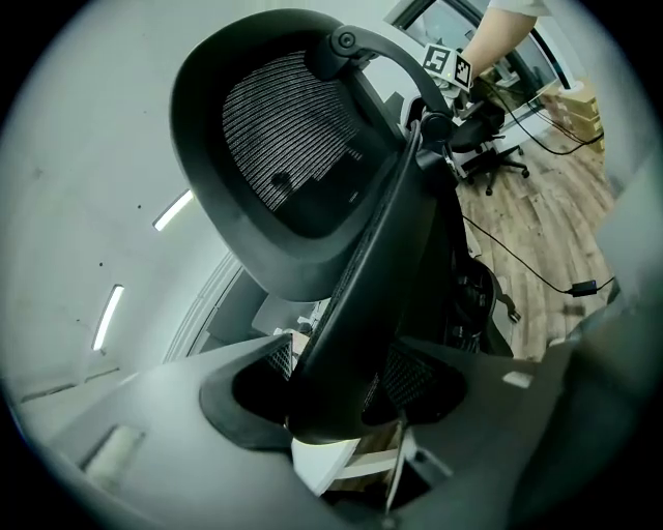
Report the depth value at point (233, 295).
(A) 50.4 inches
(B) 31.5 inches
B
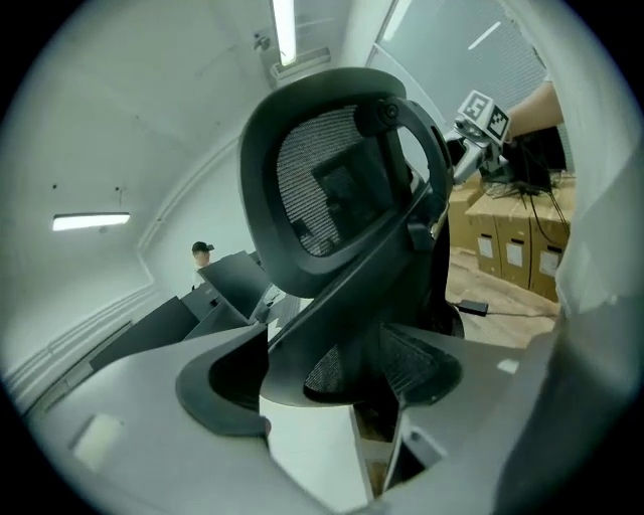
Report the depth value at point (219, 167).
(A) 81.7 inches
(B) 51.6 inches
A
